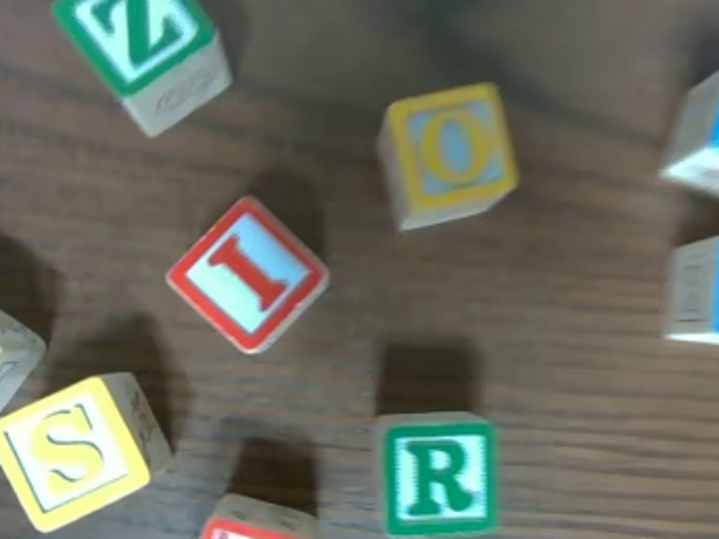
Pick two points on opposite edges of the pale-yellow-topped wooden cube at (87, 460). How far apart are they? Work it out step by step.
True span ≈ 2.9 cm
Edges: (54, 394), (108, 502)
Span in pixels = sqrt((108 - 54)^2 + (502 - 394)^2) = 121 px
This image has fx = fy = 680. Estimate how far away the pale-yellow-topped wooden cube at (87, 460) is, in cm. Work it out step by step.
Distance from the camera = focal length * true span / span in pixels = 680 * 2.9 / 121 = 16.3 cm
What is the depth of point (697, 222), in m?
0.223
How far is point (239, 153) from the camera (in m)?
0.200
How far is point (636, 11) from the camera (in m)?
0.220
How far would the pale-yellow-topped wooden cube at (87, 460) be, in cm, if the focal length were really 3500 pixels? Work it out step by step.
Distance from the camera = focal length * true span / span in pixels = 3500 * 2.9 / 121 = 83.9 cm
